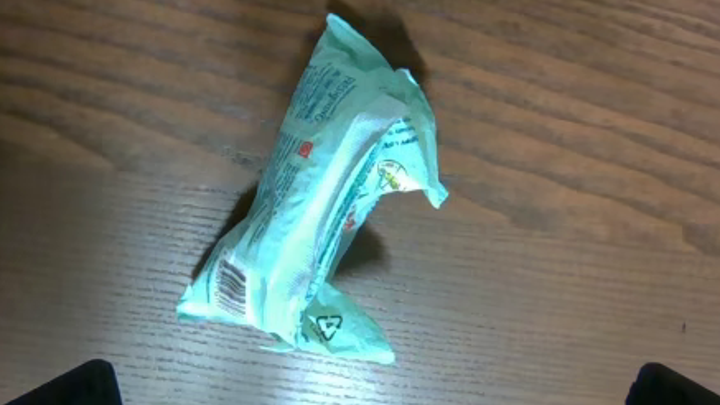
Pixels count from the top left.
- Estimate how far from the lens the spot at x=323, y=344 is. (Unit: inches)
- 7 inches
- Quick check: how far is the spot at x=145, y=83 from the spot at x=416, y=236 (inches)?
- 5 inches
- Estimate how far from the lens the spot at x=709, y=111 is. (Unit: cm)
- 22 centimetres
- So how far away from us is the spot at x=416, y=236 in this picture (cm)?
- 22 centimetres
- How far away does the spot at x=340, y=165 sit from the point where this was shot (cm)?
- 17 centimetres
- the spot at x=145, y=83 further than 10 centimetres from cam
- Yes
